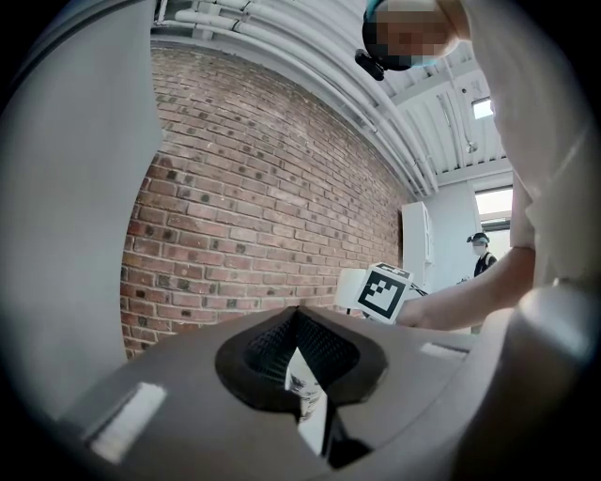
The spot at (377, 207) — depth?
(1) 186.7 cm
(2) 129.7 cm
2
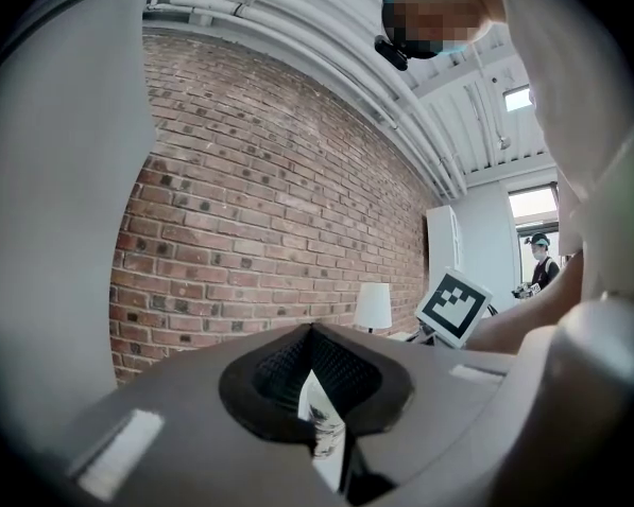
The spot at (422, 251) — depth?
(1) 559.9 cm
(2) 239.8 cm
(3) 156.9 cm
(4) 366.4 cm
3
